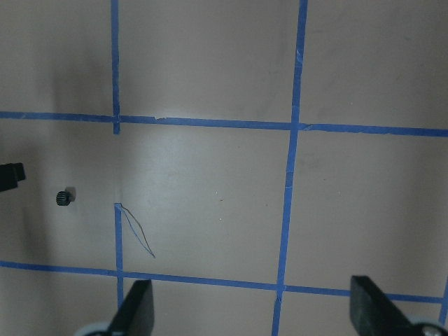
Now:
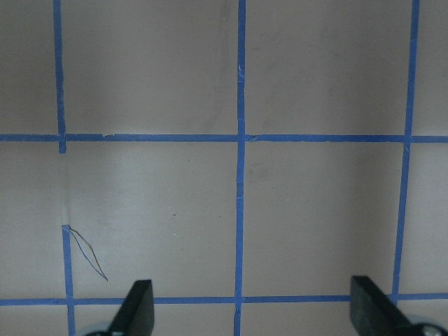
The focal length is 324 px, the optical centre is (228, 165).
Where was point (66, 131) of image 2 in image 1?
[121, 113]
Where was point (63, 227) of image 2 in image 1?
[115, 204]
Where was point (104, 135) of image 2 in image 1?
[156, 118]
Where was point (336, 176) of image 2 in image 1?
[394, 172]
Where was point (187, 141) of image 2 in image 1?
[238, 128]
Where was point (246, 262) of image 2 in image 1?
[291, 252]
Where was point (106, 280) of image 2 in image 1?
[153, 257]
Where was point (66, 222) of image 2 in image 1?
[118, 201]
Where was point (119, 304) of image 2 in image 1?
[165, 281]
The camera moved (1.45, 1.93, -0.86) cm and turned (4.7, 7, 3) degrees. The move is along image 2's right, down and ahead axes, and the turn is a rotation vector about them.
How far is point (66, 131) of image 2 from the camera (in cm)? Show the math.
In image 1: (121, 113)
Lens distortion: small
With the camera's turn undone = (121, 113) rotated by (-4.7, -7, -3) degrees = (74, 145)
Parallax in y = 145 - 131 = 14 px
Pixels from centre = 145 - 165 = -20 px
Depth = (focal length * move down - pixels from centre * move ahead) / parallax = (324 * 1.93 - (-20) * (-0.86)) / 14 = (625.32 - 17.2) / 14 = 608.12 / 14 = 43.4 cm
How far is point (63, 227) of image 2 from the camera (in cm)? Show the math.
In image 1: (115, 204)
Lens distortion: small
With the camera's turn undone = (115, 204) rotated by (-4.7, -7, -3) degrees = (69, 242)
Parallax in y = 242 - 227 = 15 px
Pixels from centre = 242 - 165 = 77 px
Depth = (focal length * move down - pixels from centre * move ahead) / parallax = (324 * 1.93 - 77 * (-0.86)) / 15 = (625.32 - (-66.22)) / 15 = 691.54 / 15 = 46.1 cm
